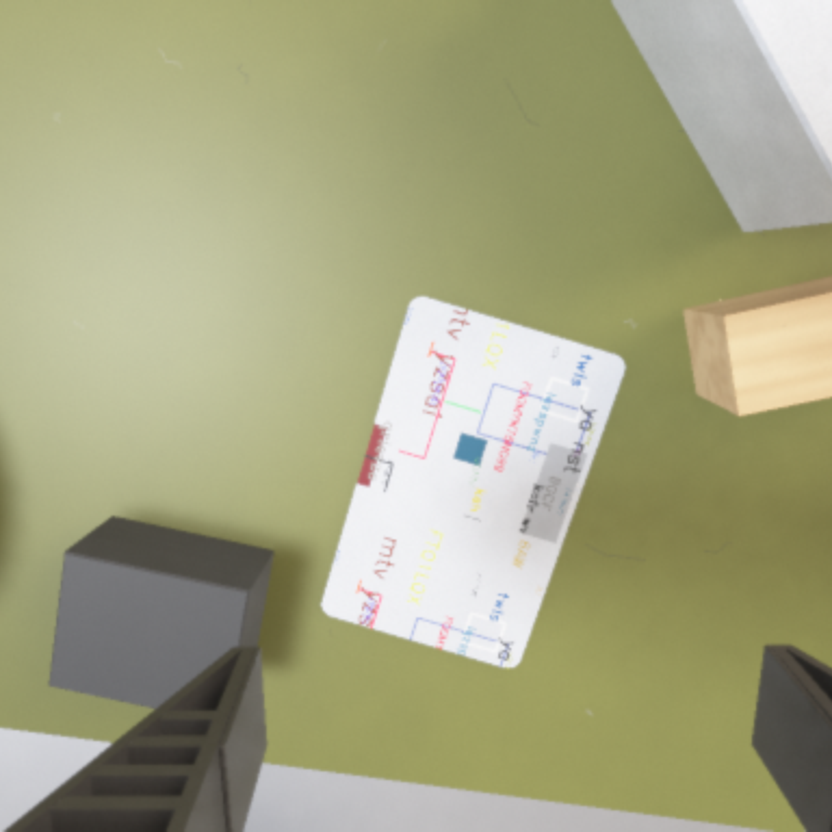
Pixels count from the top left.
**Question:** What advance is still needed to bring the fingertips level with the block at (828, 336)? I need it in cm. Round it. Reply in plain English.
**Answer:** About 6 centimeters.

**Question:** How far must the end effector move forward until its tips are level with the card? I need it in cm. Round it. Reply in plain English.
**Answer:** Approximately 8 centimeters.

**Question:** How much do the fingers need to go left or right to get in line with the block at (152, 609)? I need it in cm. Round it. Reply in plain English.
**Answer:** It's 7 centimeters to the left.

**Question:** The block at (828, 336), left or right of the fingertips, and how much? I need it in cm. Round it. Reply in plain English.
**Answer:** My estimate is 7 centimeters to the right.

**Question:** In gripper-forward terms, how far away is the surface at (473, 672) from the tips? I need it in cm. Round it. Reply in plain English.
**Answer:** 8 centimeters or so.

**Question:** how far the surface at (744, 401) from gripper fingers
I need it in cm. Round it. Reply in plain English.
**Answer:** Approximately 8 centimeters.

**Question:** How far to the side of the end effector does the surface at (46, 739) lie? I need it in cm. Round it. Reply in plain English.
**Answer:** Looks like 12 centimeters to the left.

